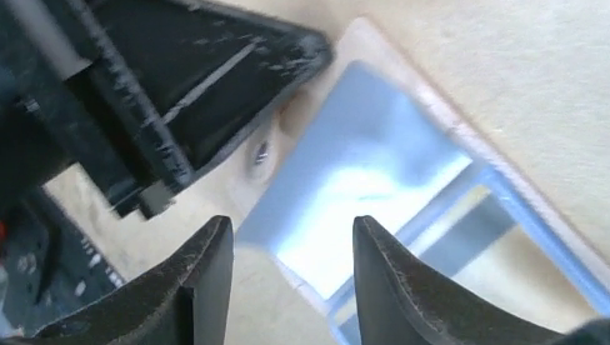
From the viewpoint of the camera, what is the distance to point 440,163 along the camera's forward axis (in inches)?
7.85

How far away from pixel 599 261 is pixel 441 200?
0.180 feet

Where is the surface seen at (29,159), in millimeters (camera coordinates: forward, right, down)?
(155, -80, -4)

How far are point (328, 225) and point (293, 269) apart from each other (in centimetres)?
3.1

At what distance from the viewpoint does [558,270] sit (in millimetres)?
179

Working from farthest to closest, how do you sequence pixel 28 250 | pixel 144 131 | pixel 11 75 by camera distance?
pixel 28 250, pixel 144 131, pixel 11 75

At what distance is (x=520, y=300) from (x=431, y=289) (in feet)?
0.367

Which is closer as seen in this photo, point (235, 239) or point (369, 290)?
point (369, 290)

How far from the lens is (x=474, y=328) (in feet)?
0.242

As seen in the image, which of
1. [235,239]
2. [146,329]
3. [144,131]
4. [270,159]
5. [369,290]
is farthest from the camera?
[235,239]

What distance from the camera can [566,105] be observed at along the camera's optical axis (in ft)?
0.563

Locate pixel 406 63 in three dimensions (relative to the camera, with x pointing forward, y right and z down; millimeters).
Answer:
(203, 38, -41)

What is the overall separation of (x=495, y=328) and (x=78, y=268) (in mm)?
342

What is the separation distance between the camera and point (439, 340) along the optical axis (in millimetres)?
67

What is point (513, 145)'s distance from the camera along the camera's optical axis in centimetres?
18.3

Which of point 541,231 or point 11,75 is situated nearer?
point 11,75

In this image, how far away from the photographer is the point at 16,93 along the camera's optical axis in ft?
0.474

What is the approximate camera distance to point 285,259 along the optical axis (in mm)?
251

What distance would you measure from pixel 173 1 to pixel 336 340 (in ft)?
0.510

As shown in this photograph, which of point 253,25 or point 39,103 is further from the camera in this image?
point 253,25

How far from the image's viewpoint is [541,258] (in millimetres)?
182

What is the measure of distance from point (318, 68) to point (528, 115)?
7.8 cm

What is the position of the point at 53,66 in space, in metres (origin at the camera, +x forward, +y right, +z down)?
(0.140, -0.066, -0.028)
